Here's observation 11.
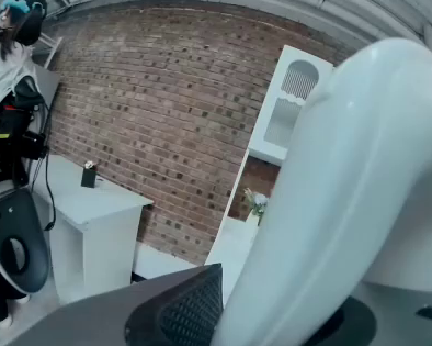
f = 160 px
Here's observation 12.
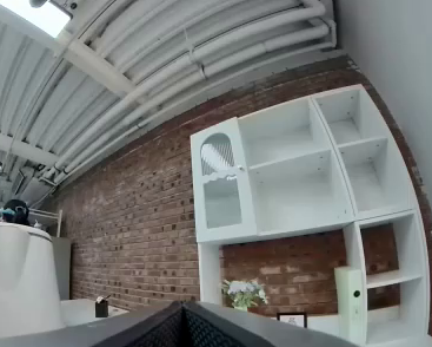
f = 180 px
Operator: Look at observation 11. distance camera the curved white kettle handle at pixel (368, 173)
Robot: 0.03 metres
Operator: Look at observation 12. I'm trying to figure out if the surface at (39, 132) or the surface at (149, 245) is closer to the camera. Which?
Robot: the surface at (149, 245)
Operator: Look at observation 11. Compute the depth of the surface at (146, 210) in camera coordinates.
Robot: 1.28 metres
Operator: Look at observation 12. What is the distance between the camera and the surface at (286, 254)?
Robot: 0.97 metres
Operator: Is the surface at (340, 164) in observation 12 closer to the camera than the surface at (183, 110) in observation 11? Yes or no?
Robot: yes
